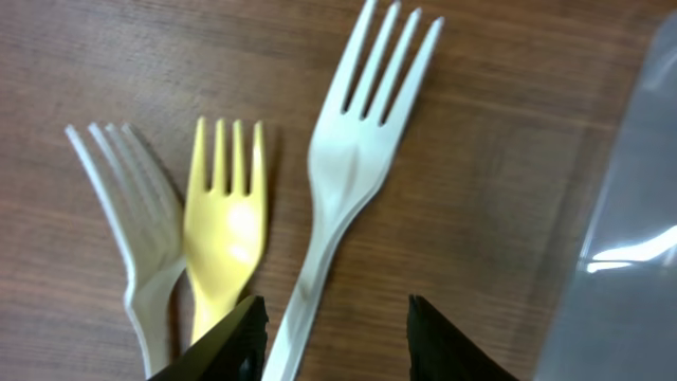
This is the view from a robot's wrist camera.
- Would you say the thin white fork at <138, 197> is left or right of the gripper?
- left
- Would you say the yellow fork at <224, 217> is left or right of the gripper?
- left
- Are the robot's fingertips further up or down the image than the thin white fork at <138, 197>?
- down
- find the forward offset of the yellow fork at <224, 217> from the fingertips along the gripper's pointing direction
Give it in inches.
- 1.0 in
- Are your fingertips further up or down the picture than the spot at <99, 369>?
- up
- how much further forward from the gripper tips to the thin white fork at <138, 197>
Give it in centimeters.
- 2.7 cm
